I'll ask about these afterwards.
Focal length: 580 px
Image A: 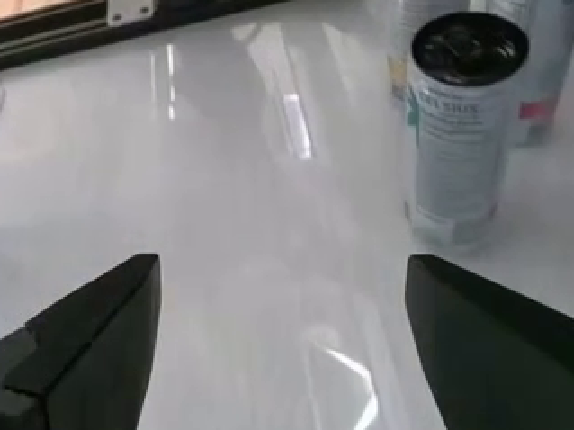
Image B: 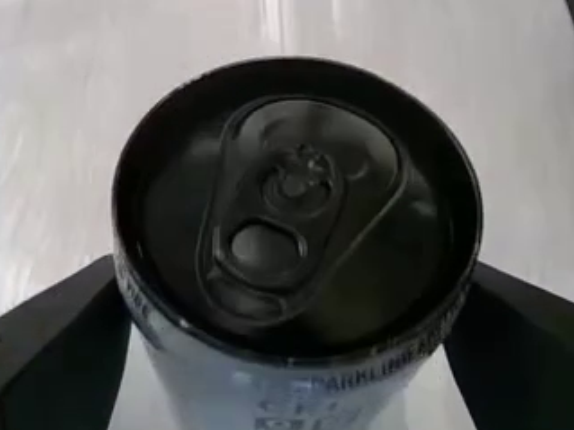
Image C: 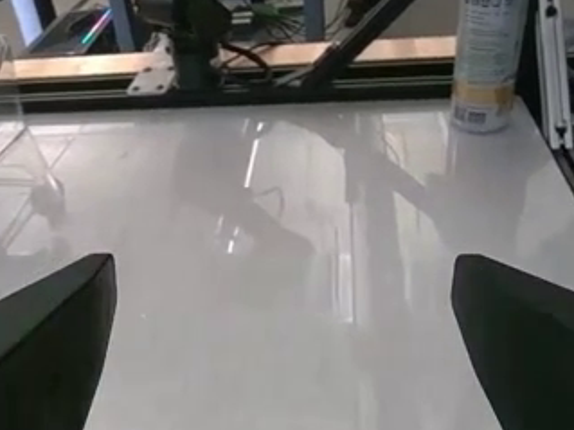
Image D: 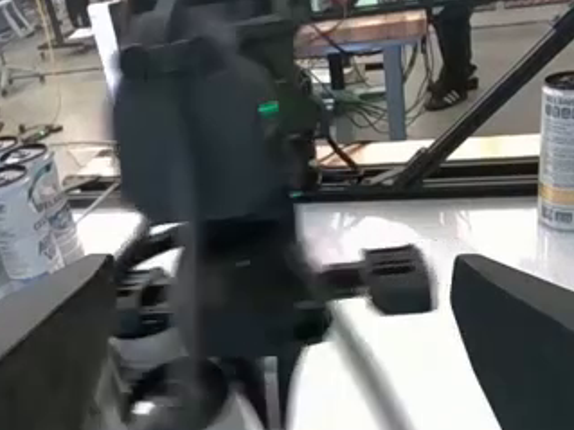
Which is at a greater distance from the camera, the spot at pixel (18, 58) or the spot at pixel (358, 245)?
spot at pixel (18, 58)

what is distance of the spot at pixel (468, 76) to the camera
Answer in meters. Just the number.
3.000

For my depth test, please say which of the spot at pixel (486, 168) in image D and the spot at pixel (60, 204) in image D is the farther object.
spot at pixel (486, 168) in image D

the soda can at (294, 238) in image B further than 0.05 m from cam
yes

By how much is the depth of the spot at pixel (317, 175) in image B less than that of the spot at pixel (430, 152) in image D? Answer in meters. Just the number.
0.619

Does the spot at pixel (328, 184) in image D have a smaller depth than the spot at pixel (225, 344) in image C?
no

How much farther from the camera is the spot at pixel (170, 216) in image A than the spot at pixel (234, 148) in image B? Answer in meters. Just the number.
0.365

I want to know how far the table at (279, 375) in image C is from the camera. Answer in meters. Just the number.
0.376

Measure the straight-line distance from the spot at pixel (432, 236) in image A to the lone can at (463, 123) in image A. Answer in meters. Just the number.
0.113

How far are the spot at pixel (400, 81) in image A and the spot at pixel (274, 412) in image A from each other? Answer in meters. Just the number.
0.270

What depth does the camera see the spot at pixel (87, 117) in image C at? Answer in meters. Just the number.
0.683

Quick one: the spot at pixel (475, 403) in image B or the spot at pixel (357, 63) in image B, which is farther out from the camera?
spot at pixel (357, 63) in image B

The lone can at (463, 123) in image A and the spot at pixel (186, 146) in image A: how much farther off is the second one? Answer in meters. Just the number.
0.205

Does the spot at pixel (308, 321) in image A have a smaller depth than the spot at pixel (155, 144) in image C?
yes

